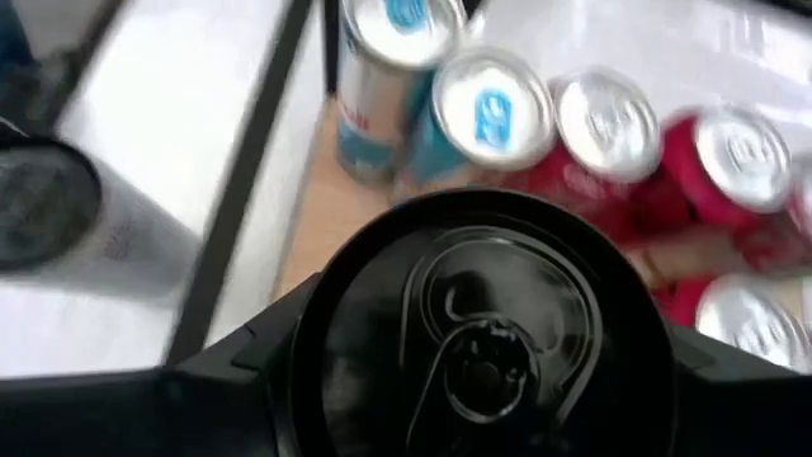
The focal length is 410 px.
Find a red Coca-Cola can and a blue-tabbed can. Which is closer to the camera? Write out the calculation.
Red Coca-Cola can: pixel (726, 158), depth: about 19.9 cm
Blue-tabbed can: pixel (484, 139), depth: about 16.5 cm
Comparison: 16.5 < 19.9
Answer: blue-tabbed can
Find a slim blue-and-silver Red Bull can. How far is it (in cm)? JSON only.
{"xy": [401, 33], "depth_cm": 17.1}
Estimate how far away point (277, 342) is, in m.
0.068
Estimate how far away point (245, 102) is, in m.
0.338
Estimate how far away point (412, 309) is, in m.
0.070
